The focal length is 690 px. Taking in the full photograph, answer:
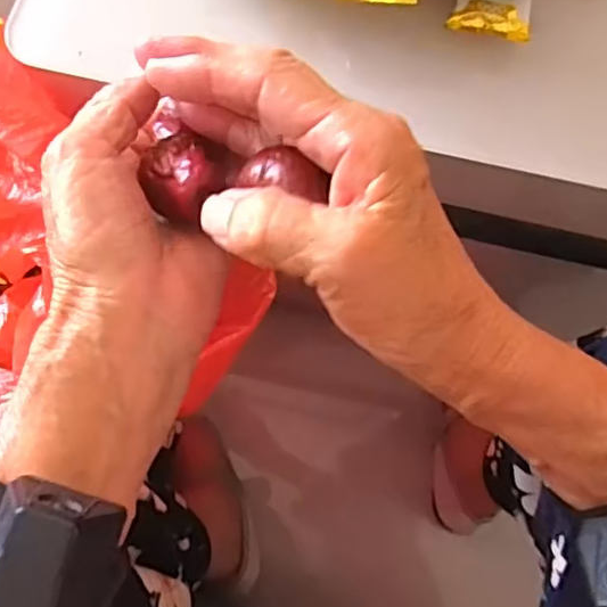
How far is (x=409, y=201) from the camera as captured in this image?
21.1 centimetres

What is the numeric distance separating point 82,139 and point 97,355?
76mm

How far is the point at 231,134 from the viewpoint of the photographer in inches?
10.37

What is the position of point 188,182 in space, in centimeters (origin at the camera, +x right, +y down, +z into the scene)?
(-4.2, -4.4, 24.5)

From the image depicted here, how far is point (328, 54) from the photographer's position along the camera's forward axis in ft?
1.336

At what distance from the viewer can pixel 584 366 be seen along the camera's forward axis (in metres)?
0.239

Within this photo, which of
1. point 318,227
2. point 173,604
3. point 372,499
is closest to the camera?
point 318,227

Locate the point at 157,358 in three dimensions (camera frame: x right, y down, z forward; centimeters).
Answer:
(-4.9, 1.8, 23.5)

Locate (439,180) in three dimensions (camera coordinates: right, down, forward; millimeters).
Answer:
(84, -77, 428)

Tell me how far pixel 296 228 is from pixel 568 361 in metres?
0.104

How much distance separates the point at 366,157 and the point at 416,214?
0.077ft

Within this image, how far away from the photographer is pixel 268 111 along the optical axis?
217mm

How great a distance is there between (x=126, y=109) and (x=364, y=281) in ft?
0.381

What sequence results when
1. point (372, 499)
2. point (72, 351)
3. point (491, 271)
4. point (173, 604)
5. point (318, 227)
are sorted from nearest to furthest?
point (318, 227) → point (72, 351) → point (173, 604) → point (491, 271) → point (372, 499)

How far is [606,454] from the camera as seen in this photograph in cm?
23.4

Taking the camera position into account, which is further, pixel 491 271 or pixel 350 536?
pixel 350 536

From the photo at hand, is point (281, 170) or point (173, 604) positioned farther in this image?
point (173, 604)

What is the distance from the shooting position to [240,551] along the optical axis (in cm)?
65.3

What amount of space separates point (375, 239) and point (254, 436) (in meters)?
1.128

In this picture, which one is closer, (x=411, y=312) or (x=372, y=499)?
(x=411, y=312)

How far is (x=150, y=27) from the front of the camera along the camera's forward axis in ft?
1.242

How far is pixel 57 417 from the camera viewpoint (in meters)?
0.224

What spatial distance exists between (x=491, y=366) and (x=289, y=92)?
109 millimetres
